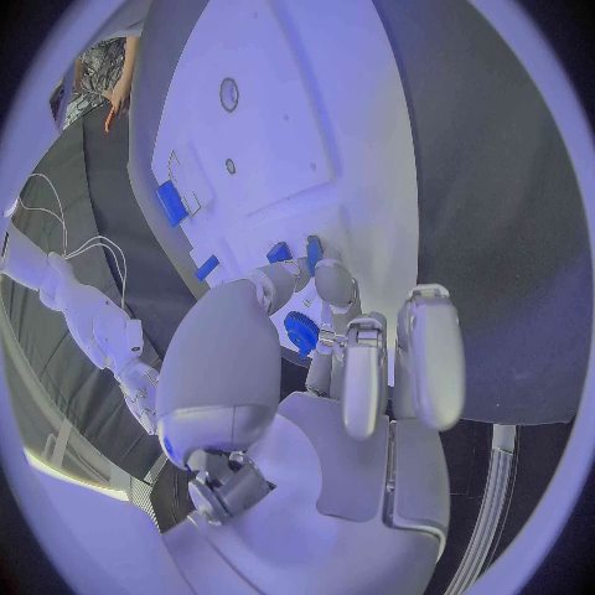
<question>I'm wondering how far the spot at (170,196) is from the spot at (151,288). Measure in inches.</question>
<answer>~38.8 in</answer>
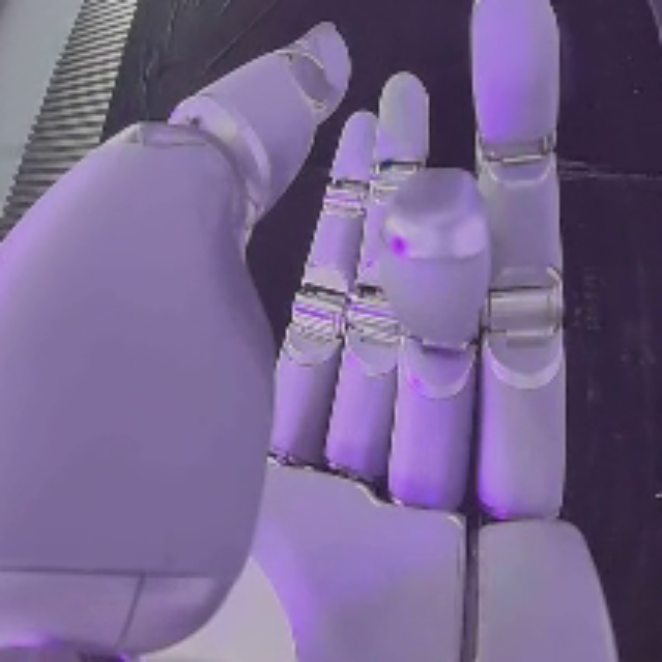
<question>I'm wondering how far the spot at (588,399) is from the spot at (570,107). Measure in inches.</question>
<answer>~17.4 in</answer>
